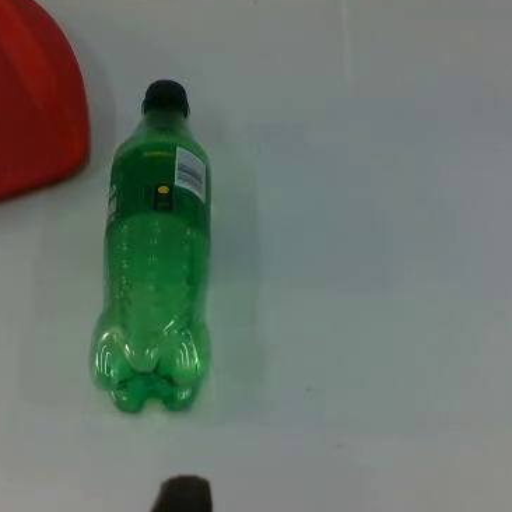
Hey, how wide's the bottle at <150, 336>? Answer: Close to 58 mm.
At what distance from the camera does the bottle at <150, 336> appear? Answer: Roughly 426 mm.
